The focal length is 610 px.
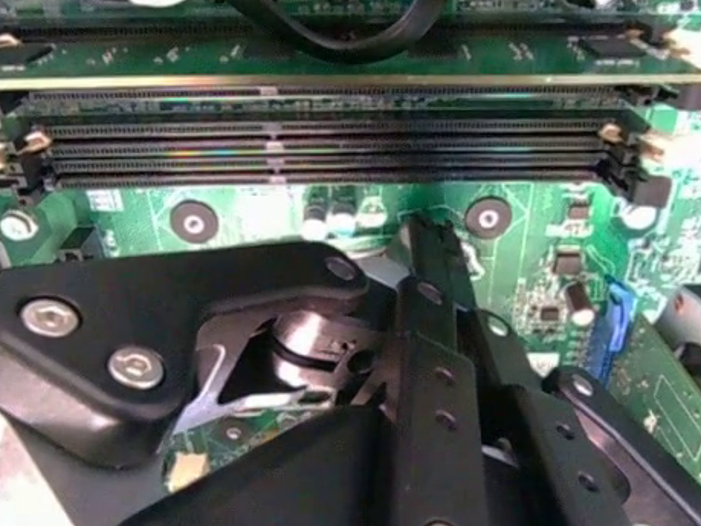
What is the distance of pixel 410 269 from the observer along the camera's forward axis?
0.134 m

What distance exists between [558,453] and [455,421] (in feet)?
0.054

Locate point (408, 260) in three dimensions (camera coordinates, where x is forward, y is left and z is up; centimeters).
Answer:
(13.8, -1.3, 0.0)

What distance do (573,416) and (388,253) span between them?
6.8 cm

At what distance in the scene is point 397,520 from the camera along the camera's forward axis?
2.44 inches

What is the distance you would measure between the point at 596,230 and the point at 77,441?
0.134 m

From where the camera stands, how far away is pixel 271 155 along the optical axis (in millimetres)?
142

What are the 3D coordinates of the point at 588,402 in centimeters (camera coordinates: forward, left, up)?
(11.0, -4.5, -2.6)

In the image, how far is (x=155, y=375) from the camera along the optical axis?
72mm

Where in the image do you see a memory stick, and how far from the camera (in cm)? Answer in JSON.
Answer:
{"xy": [307, 69], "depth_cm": 10.3}

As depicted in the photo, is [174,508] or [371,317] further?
[371,317]

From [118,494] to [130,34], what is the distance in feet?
0.308

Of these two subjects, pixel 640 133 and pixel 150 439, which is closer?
pixel 150 439

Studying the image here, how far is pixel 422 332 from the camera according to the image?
0.102 metres

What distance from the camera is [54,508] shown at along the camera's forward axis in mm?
66

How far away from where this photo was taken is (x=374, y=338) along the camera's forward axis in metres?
0.112

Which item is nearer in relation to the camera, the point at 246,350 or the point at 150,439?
the point at 150,439

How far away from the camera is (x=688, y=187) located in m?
0.151
